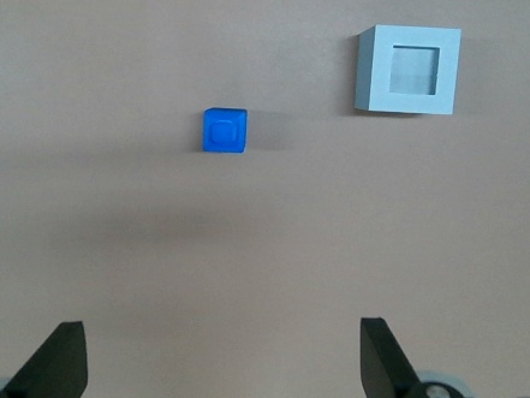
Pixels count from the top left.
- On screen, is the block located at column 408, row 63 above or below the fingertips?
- above
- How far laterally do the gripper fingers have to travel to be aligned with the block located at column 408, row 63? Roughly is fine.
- 17 centimeters to the right
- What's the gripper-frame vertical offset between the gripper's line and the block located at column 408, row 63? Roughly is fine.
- 11 centimeters up
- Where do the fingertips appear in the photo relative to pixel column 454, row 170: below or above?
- below
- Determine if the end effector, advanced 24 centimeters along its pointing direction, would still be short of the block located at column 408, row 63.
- yes
